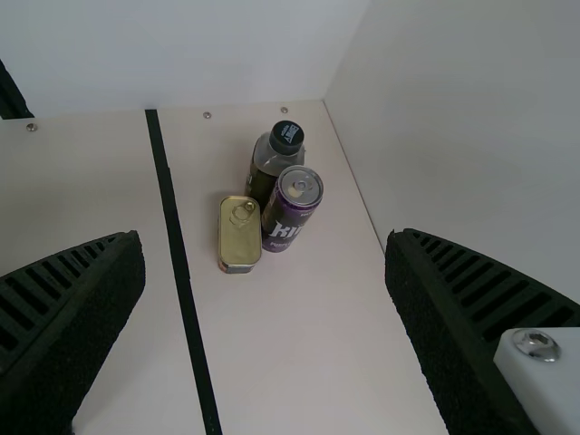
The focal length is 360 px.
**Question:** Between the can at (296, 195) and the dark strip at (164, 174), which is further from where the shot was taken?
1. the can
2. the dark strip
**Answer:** 2.

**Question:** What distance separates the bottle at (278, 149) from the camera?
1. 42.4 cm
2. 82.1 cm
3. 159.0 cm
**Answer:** 1.

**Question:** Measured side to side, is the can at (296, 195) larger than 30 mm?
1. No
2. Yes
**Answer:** 2.

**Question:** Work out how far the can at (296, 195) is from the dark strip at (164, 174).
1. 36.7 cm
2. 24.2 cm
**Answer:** 2.

